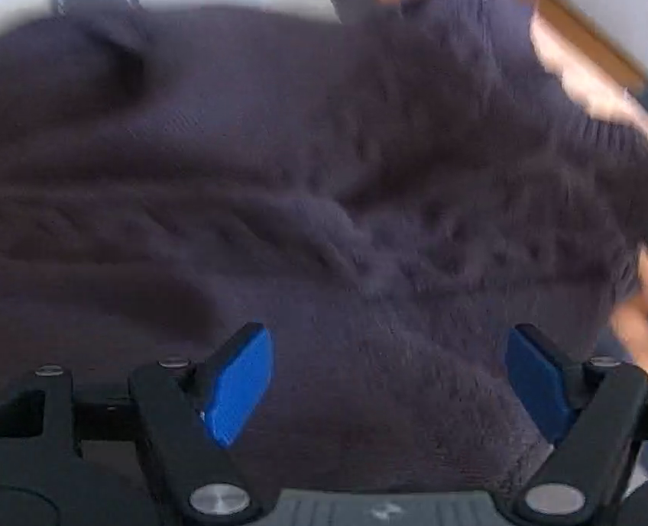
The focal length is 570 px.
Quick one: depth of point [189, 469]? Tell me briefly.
The camera is 0.070 m from point [189, 469].
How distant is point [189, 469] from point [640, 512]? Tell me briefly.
0.056 m or so.
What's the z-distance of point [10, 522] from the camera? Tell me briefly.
I'd estimate 0.056 m.
